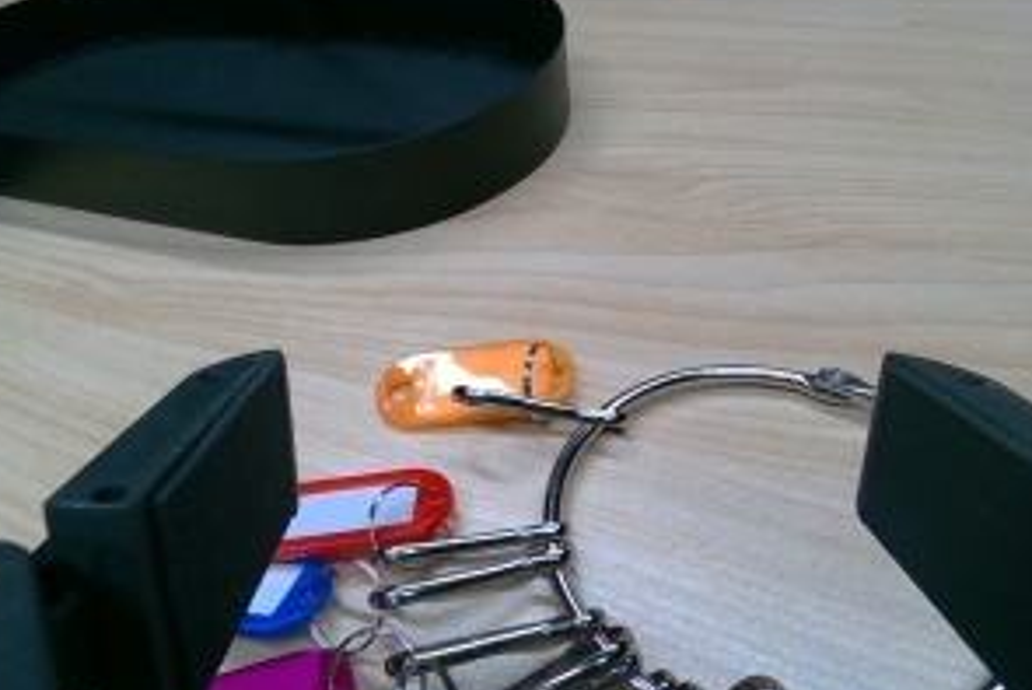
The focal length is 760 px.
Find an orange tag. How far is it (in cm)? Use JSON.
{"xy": [526, 369], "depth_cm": 17.7}
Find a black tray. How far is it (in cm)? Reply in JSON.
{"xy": [257, 103], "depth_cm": 31.8}
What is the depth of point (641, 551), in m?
0.149
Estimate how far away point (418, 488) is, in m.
0.160
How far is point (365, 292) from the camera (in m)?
0.218
